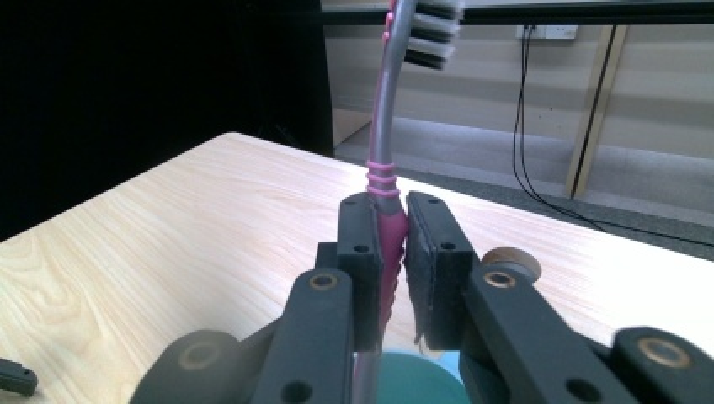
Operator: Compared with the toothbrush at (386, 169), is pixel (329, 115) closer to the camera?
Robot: Nope
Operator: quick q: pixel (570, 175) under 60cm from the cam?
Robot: Nope
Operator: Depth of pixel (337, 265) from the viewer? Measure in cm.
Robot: 7.8cm
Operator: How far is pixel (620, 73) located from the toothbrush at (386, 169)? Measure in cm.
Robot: 138.1cm
